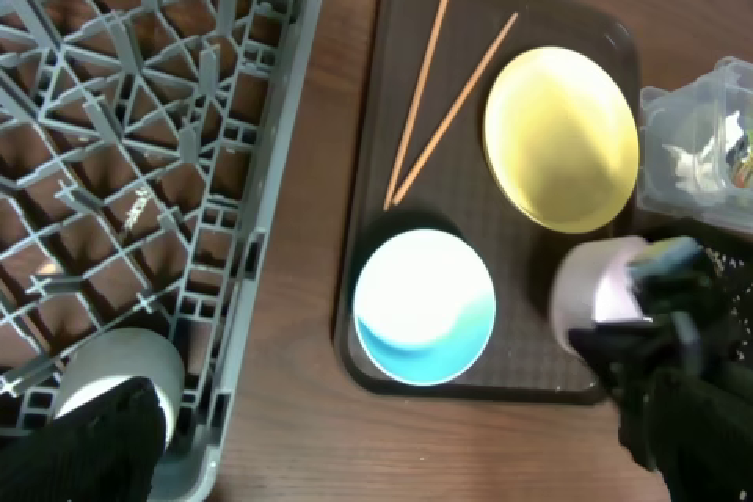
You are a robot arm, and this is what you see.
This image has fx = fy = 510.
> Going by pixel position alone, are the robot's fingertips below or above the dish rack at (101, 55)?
The robot's fingertips appear below the dish rack at (101, 55) in the picture.
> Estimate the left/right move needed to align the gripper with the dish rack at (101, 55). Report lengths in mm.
214 millimeters to the left or so.
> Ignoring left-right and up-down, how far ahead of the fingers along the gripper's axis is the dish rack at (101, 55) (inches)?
12.2 inches ahead.
